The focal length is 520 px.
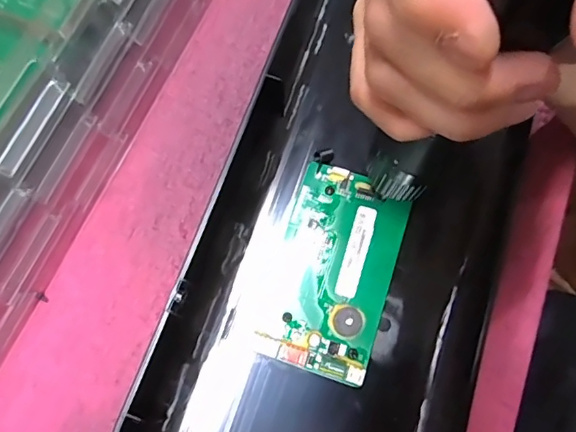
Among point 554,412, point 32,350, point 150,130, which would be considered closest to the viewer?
point 32,350

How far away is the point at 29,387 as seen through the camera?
257 mm

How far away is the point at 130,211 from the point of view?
287 millimetres

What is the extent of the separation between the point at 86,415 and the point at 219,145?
6.21 inches

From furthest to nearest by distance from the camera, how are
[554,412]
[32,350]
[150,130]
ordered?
[554,412] > [150,130] > [32,350]

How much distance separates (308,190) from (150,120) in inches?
4.10

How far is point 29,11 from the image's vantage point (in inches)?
10.38

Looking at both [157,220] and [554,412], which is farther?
[554,412]

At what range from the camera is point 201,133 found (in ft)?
0.995

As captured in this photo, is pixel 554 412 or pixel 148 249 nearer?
pixel 148 249

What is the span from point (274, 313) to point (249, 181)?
7.6cm

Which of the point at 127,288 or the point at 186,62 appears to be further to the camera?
the point at 186,62

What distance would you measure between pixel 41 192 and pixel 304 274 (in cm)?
13.7

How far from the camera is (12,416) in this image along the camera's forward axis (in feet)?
0.833

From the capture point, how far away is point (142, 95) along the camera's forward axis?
0.308m

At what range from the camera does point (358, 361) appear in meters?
0.254

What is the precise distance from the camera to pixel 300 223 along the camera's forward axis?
0.909 ft

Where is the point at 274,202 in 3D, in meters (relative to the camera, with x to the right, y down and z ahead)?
(-0.007, -0.008, 0.284)

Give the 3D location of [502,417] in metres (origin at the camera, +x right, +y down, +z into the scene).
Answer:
(0.104, 0.098, 0.251)

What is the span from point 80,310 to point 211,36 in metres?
0.179

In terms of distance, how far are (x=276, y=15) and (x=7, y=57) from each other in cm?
15.7

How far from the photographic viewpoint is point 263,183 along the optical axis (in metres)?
0.290

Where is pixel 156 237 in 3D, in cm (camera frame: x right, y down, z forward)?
(-7.1, 1.2, 28.1)
